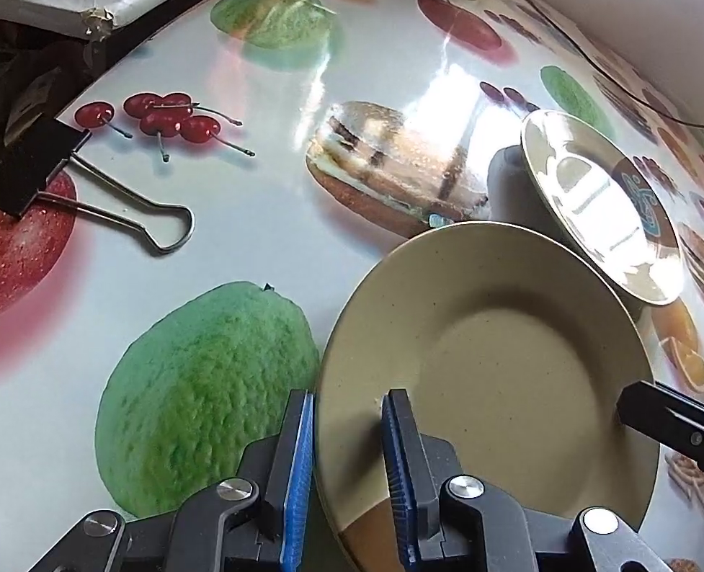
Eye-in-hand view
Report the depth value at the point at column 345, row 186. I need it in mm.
193 mm
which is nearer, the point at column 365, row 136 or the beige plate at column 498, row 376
the beige plate at column 498, row 376
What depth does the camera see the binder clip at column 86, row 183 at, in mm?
151 mm
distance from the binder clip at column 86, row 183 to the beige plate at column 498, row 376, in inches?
6.9 in
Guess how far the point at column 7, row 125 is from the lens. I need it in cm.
39.7 cm
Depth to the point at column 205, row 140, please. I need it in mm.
179 mm
